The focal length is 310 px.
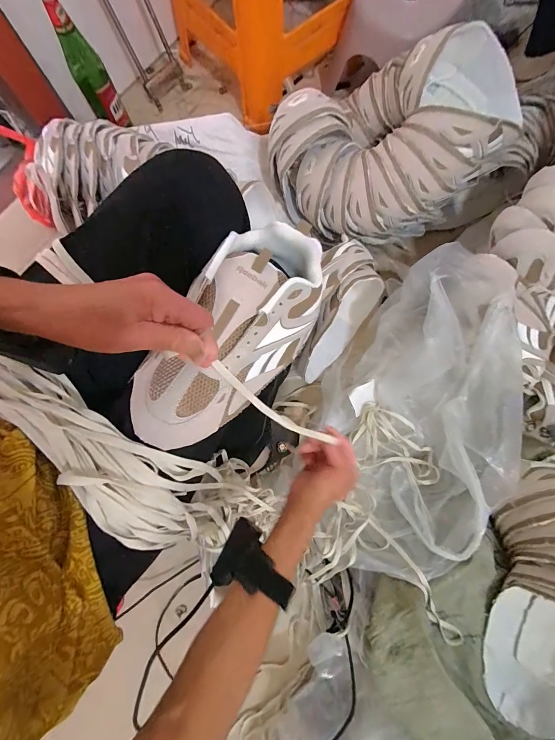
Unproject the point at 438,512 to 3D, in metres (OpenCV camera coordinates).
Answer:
(0.279, 0.246, 0.534)

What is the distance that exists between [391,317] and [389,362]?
81mm

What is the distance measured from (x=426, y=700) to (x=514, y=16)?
1.462 metres

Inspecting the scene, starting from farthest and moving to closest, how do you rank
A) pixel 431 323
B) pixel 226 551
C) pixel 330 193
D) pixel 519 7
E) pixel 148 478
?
pixel 519 7 > pixel 330 193 > pixel 431 323 > pixel 226 551 > pixel 148 478

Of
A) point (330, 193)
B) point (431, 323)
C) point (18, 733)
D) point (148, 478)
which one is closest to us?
point (18, 733)

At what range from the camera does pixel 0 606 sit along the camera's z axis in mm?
187

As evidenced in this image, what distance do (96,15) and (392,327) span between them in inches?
34.35

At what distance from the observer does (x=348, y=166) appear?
0.559 meters

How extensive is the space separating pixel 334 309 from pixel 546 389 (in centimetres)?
39.9

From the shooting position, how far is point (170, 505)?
0.311 metres

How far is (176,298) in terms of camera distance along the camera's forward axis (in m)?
0.221

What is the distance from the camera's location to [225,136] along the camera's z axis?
2.055 feet

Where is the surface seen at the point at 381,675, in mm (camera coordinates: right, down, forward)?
(147, 432, 437)

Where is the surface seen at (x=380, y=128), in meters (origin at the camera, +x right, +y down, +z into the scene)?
(0.212, -0.494, 0.631)

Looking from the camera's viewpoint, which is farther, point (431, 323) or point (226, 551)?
point (431, 323)

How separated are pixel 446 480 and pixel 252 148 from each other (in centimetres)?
76.0

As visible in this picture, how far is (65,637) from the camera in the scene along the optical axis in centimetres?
24.2

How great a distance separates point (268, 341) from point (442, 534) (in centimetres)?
45.5

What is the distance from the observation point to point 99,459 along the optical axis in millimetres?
283

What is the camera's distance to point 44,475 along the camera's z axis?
28.6cm

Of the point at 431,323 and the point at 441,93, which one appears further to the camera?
the point at 441,93

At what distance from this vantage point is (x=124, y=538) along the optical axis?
0.918 feet
